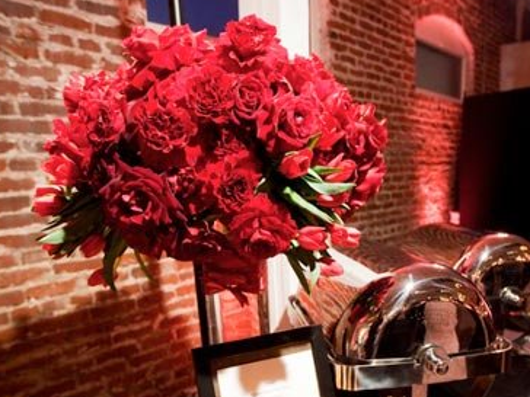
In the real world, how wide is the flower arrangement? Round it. Around 16in across.
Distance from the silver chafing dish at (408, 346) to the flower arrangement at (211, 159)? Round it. My estimate is 17in.
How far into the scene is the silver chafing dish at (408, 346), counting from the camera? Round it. Depth: 33in.
